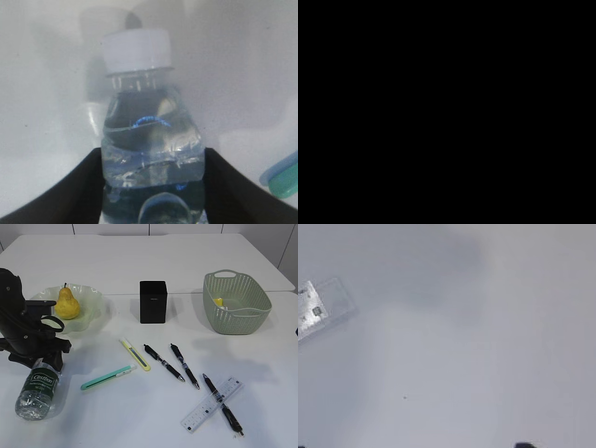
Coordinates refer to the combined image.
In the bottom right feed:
> In this picture, how far from the camera is the spot at x=529, y=413? Use centimeters.
32.6 cm
> the depth at the spot at x=410, y=279? Use centimeters.
31.7 cm
> camera to the spot at x=523, y=431 distance pls
Use centimeters.
32.5 cm
> Say the depth of the spot at x=317, y=236. Use centimeters.
31.1 cm
> distance camera the spot at x=339, y=268
Use centimeters.
31.2 cm
> how far away is the spot at x=323, y=262 from the camera in this shot
Use centimeters.
31.1 cm
> the depth at the spot at x=468, y=359? Use centimeters.
32.1 cm
